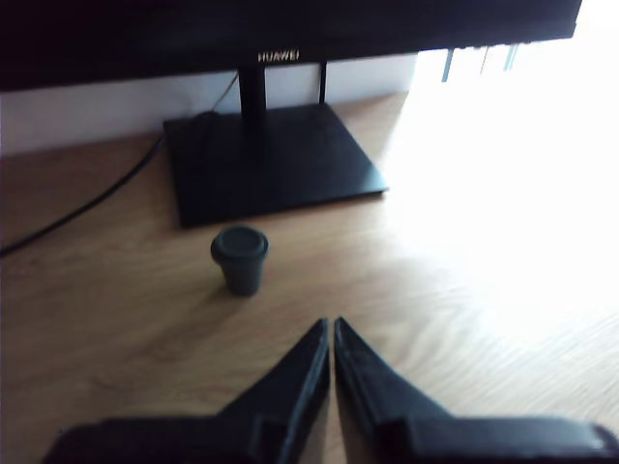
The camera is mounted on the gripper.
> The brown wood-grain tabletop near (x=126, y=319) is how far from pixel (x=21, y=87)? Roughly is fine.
16 cm
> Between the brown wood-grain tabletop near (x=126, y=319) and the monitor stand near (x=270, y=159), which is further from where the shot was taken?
That's the monitor stand.
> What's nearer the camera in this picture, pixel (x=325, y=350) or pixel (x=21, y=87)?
Pixel (x=325, y=350), I think.
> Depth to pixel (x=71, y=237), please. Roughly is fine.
34 cm or so.
